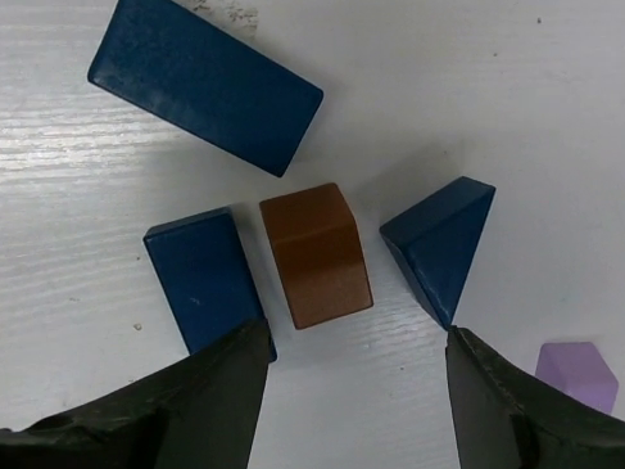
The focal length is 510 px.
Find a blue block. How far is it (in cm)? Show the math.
Location: (162, 59)
Opposite edges: (180, 127), (227, 35)
Size in the image = sqrt((227 - 180)^2 + (127 - 35)^2) = 103 px
True size ≈ 2.9 cm
Distance from the camera = focal length * true size / size in the image = 510 * 2.9 / 103 = 14.4 cm
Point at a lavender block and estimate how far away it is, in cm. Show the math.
Location: (575, 369)
Opposite edges: (540, 349), (618, 388)
Size in the image = sqrt((618 - 540)^2 + (388 - 349)^2) = 87 px
True size ≈ 3.9 cm
Distance from the camera = focal length * true size / size in the image = 510 * 3.9 / 87 = 22.9 cm
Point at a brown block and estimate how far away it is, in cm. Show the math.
Location: (311, 224)
Opposite edges: (300, 191), (337, 316)
Size in the image = sqrt((337 - 300)^2 + (316 - 191)^2) = 130 px
True size ≈ 4.7 cm
Distance from the camera = focal length * true size / size in the image = 510 * 4.7 / 130 = 18.4 cm
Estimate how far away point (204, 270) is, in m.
0.17
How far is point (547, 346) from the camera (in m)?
0.24
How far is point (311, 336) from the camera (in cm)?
20.9
